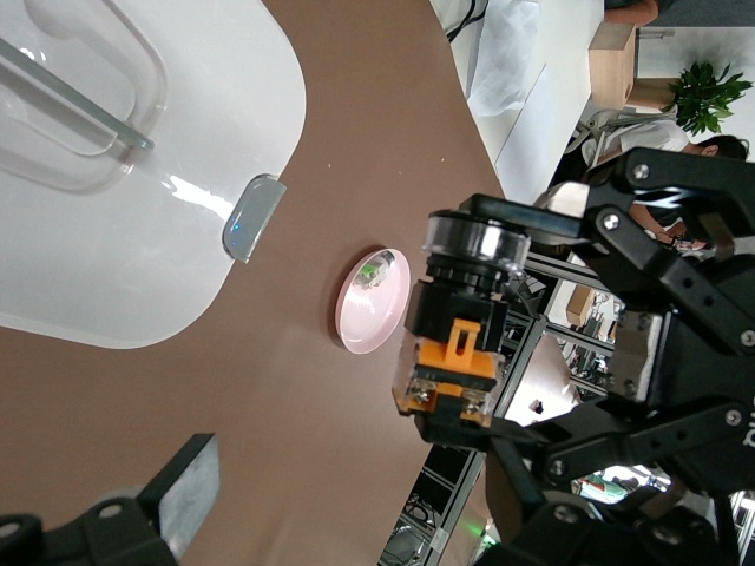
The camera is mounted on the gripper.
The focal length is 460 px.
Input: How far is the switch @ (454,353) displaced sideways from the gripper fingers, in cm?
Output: 3.5 cm to the right, approximately.
